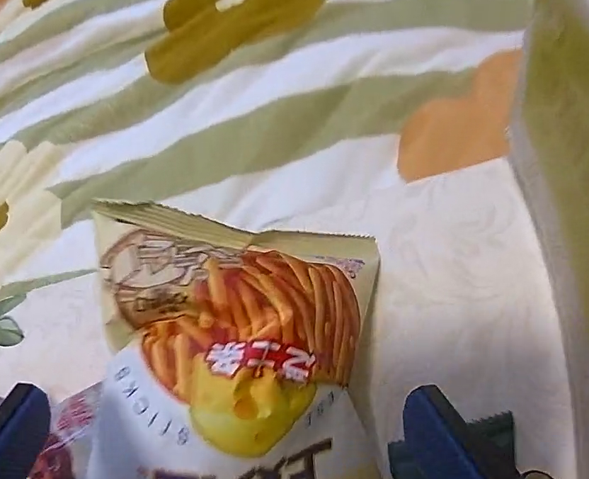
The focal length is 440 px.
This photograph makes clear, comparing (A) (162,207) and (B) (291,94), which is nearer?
(A) (162,207)

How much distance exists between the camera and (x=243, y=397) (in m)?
0.115

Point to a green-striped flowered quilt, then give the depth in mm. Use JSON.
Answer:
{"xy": [151, 69], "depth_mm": 544}

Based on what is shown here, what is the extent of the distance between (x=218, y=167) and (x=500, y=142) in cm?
29.4

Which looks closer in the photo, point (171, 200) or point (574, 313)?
point (574, 313)

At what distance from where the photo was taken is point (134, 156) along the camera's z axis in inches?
19.67

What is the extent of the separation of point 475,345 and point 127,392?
138 millimetres

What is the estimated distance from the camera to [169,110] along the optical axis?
50.5 centimetres

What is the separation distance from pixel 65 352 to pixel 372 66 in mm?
402

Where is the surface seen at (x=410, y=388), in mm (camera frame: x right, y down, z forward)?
(50, 61, 169)

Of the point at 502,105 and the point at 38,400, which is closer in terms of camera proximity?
the point at 38,400

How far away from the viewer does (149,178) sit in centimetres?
47.8

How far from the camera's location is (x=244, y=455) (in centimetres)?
11.3

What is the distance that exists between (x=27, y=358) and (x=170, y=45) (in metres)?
0.475

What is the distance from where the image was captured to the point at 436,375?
0.169 m

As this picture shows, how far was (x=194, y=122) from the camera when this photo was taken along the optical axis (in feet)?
1.582

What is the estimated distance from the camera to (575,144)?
4.48 inches

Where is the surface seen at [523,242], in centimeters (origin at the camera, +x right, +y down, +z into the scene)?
(10.6, 0.0, 18.0)
